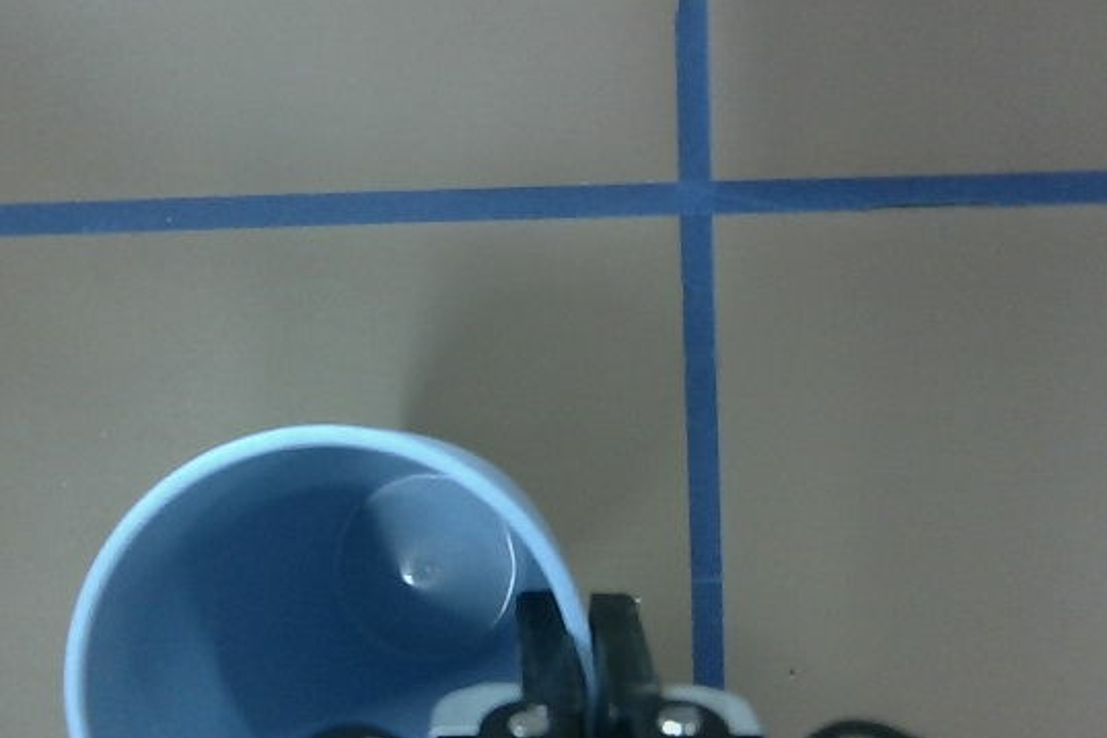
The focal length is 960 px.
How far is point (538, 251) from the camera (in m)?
0.293
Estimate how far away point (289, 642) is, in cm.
21.1
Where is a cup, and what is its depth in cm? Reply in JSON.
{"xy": [227, 648], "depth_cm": 18.5}
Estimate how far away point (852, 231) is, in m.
0.291
